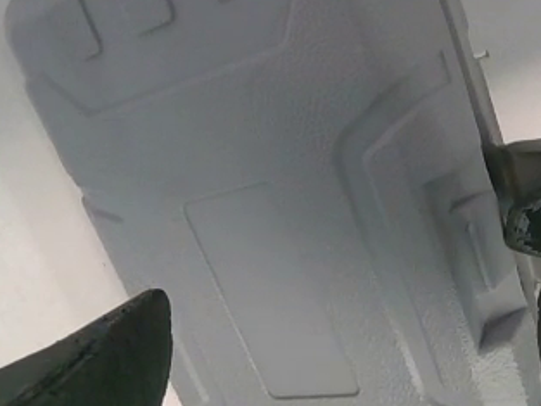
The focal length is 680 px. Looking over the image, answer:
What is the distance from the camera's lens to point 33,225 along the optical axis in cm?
25.2

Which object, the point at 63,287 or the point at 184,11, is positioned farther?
the point at 63,287

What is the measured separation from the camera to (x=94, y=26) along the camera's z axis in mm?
181

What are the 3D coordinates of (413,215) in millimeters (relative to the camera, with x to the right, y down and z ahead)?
(33, 3, 154)

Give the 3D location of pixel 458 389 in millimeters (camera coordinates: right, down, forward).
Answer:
(47, 47, 162)

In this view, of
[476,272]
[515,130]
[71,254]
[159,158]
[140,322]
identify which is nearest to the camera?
[140,322]

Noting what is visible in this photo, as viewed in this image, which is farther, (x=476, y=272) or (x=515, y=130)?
(x=515, y=130)

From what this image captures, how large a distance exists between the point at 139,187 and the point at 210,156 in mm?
27

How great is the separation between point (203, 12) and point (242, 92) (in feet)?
0.07

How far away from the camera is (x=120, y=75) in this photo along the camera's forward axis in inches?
7.18

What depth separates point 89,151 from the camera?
0.644ft

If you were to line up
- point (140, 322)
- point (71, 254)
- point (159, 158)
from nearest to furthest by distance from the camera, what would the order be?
1. point (140, 322)
2. point (159, 158)
3. point (71, 254)

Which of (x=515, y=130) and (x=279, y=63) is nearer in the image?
(x=279, y=63)

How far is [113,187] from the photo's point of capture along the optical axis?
0.645 ft

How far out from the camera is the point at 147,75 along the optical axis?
17.8 cm

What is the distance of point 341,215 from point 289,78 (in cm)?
3.4

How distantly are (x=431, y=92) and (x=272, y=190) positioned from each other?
0.05 meters

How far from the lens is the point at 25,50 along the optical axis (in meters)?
0.20

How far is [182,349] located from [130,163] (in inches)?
2.27

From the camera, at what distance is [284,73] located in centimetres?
15.8

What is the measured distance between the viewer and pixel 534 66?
22.8 cm

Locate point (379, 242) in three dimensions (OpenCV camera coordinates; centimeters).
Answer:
(2.6, 1.0, 15.9)
